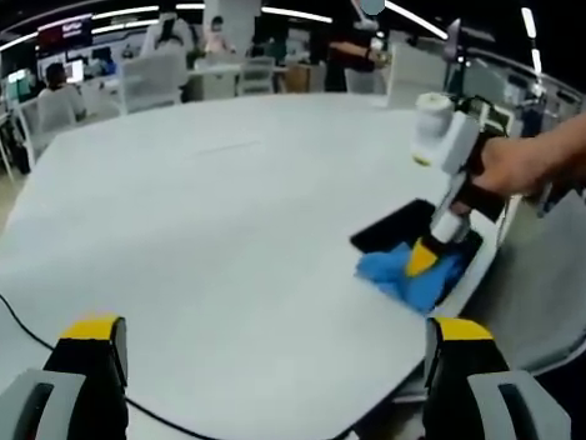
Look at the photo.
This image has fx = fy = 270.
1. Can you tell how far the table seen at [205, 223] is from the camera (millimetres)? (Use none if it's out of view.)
Roughly 384 millimetres.
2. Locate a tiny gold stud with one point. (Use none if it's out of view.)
none
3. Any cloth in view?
Yep.
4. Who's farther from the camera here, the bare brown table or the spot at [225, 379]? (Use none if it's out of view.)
none
